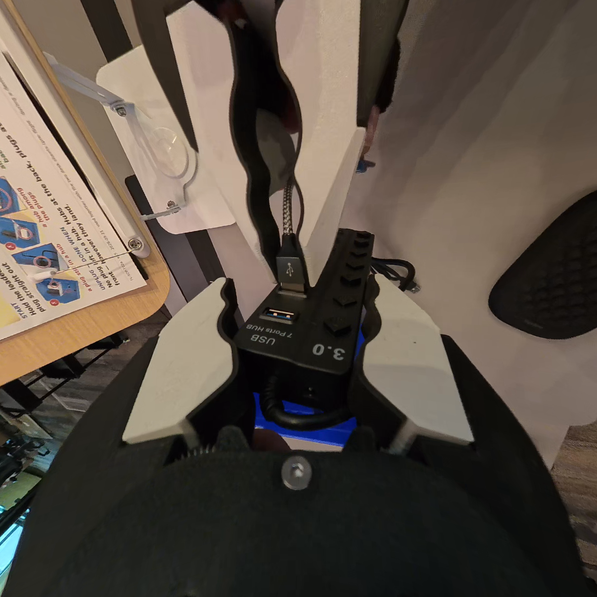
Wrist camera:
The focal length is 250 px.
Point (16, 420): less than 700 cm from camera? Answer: yep
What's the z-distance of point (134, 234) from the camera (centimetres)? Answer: 24.0 cm
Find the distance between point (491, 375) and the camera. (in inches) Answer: 16.2 in
